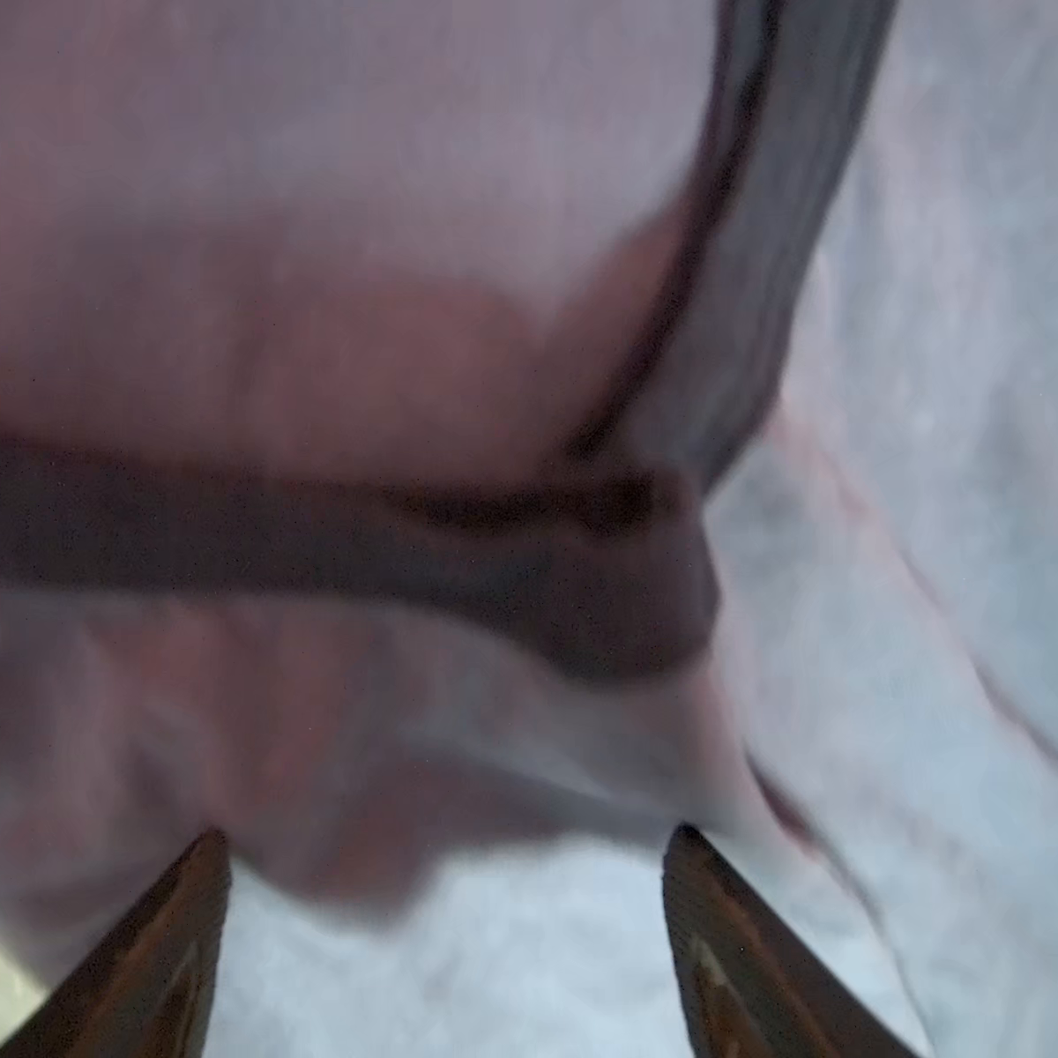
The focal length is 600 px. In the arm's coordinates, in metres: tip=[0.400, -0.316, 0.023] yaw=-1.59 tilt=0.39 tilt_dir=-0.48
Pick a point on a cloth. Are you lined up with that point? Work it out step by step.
Cloth: pixel (972, 733)
Spot straight below the gripper: (432, 832)
Gap right in the image ≈ 0.110 m
Gap up in the image ≈ 0.008 m
Image right, in the arm's axes = (cos(yaw), sin(yaw)) = (cos(-1.59), sin(-1.59)) = (-0.019, -1.000)
Image up, in the arm's axes = (-sin(yaw), cos(yaw)) = (1.000, -0.019)
Move = gap right × image right + gap up × image up = 0.110 × (-0.019, -1.000) + 0.008 × (1.000, -0.019) = (0.006, -0.110) m
Target = tip + move = (0.400, -0.316) + (0.006, -0.110) = (0.406, -0.426) m
Distance to move = √(0.006² + (-0.110)²) = 0.110 m
Lined up (within 0.02 m)? 0.110 ≥ 0.02, so no
